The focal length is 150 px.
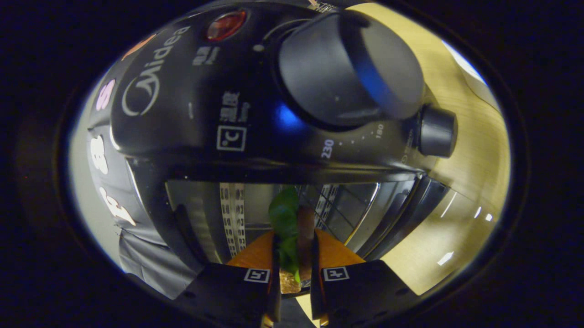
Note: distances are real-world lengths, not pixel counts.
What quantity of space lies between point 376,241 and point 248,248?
16.7 cm

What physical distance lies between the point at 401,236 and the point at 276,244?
149 mm

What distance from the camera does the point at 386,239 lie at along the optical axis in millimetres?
149

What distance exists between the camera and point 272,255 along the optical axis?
8.8cm

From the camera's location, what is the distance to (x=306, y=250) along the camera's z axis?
9.9cm

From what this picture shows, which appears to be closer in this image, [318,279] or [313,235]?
[318,279]

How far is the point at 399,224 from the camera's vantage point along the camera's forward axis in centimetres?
13.6

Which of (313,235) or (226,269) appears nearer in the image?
(226,269)

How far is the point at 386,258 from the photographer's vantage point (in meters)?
0.14

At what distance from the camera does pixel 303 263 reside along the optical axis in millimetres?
95

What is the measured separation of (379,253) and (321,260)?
0.14m

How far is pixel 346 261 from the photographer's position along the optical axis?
0.07 metres

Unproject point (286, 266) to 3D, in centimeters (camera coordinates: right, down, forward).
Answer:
(-0.7, 8.6, 9.3)

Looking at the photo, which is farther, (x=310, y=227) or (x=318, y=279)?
(x=310, y=227)

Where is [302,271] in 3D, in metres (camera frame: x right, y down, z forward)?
(0.006, 0.093, 0.092)

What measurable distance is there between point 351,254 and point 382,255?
128 mm

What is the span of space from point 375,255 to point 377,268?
147 millimetres

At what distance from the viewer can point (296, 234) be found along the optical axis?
11.0 centimetres

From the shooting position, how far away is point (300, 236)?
10.5cm

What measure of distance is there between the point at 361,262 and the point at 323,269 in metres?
0.03

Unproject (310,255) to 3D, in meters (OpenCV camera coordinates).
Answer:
(0.011, 0.075, 0.097)
